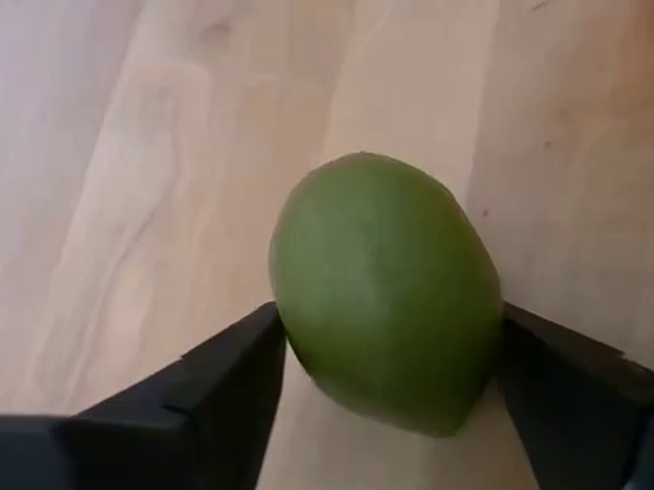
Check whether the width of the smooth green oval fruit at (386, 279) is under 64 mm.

Yes.

